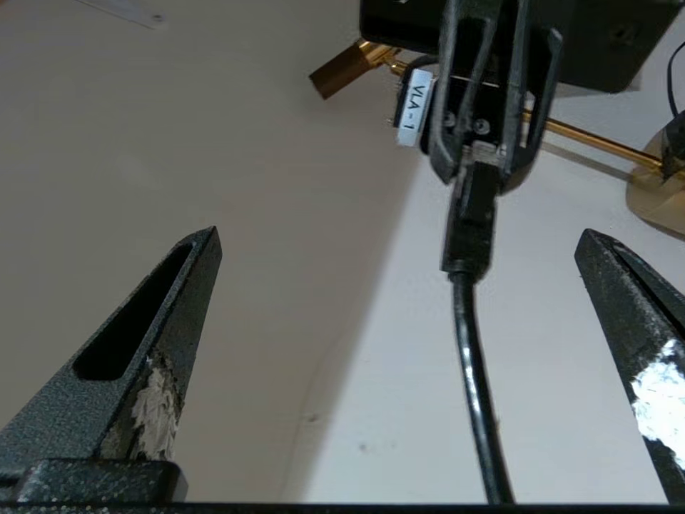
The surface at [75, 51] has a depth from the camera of fifty centimetres.
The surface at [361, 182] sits fifty centimetres from the camera.
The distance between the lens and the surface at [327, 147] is fifty-one centimetres.
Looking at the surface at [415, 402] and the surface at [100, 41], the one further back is the surface at [100, 41].
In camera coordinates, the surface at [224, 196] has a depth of forty-six centimetres.
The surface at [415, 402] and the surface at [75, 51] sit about fifty centimetres from each other.
